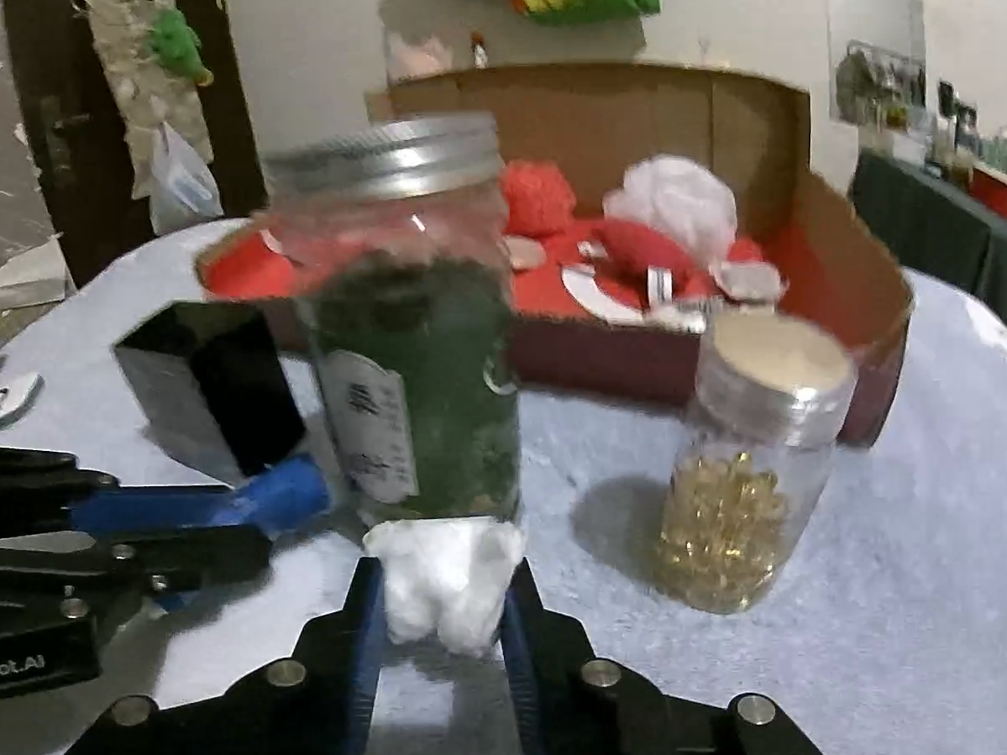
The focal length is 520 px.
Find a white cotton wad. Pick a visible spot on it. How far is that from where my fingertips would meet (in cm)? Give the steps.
Where the fingertips would meet: pixel (442, 584), depth ≈ 12.9 cm
White cotton wad: pixel (443, 579), depth ≈ 10.9 cm
Ahead = object depth − fingertip depth = 10.9 − 12.9 = -2.0 cm
Right of the fingertips ≈ 0.0 cm
Down from the fingertips ≈ -0.7 cm
Straight-line distance = √(ahead² + right² + down²) = √((-2.0)² + 0.0² + (-0.7)²) = 2.1 cm
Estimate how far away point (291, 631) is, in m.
0.149
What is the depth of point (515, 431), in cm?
14.6
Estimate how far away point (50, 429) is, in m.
0.271
